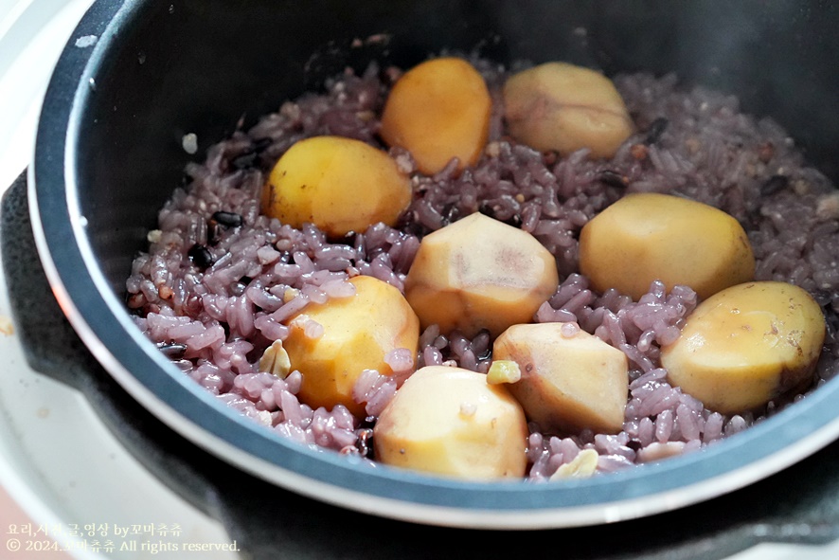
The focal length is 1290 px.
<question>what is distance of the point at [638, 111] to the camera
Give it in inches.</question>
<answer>11.8 in</answer>
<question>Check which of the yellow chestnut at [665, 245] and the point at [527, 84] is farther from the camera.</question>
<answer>The point at [527, 84]</answer>
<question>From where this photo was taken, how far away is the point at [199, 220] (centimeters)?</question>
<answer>27.2 cm</answer>
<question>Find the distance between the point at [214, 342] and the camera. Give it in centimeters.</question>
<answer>24.5 cm</answer>
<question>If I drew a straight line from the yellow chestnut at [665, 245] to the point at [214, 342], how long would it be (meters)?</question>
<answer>0.090 m</answer>
